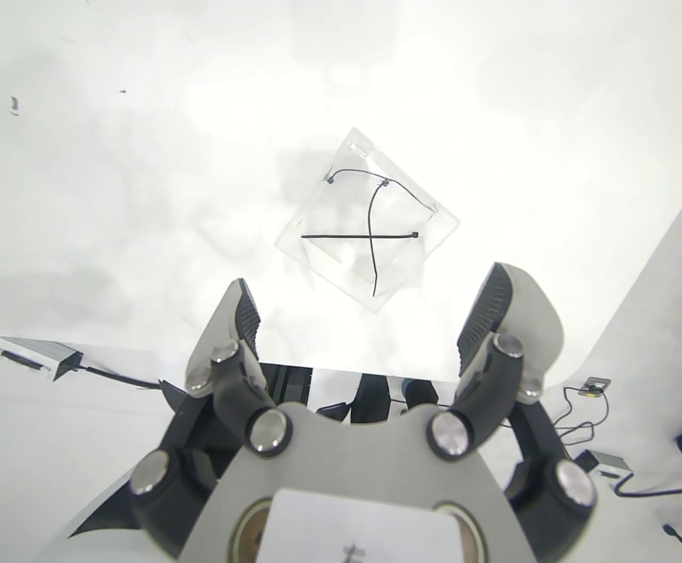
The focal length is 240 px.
What is the distance between the camera and the spot at pixel (400,82), in centimetres? Leave out the unit.
=> 16.7
What is the distance between the camera and the spot at pixel (240,152), in centimetres? Leave out the unit.
=> 18.2
What is the distance between the camera and the spot at pixel (125,454), in centimetres? Leave out the unit.
=> 132.9
What is the distance between the camera and the spot at pixel (255,174), in centimetres? Leave out the unit.
=> 18.8
What is the distance between the camera and the spot at pixel (634,363), in centimetres? Leave out the unit.
=> 115.3
